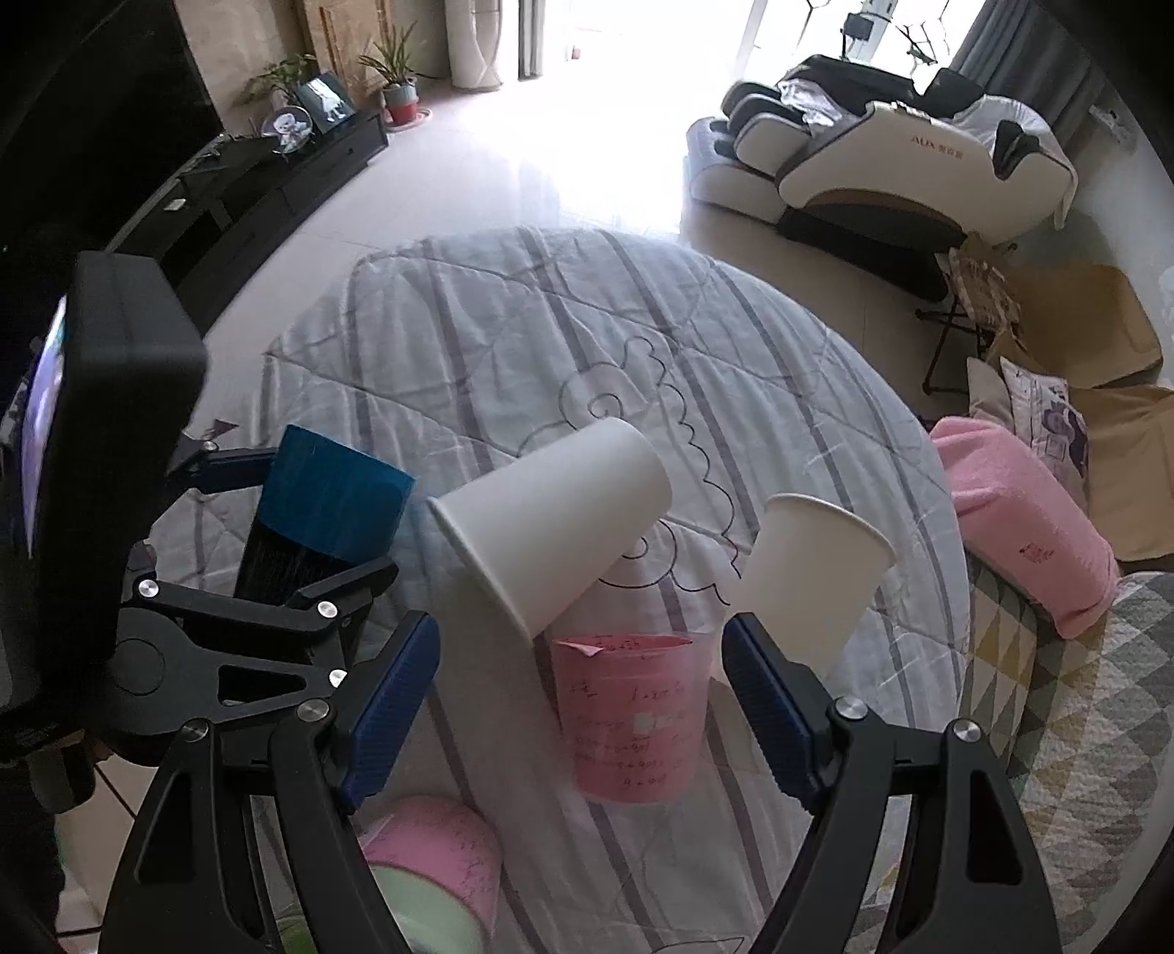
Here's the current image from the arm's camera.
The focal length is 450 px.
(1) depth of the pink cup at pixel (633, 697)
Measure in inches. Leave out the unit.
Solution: 5.9
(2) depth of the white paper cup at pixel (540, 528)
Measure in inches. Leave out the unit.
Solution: 6.3
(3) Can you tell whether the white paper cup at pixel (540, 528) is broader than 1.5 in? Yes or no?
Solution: Yes.
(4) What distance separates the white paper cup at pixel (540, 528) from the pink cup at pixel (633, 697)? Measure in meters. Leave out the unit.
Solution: 0.069
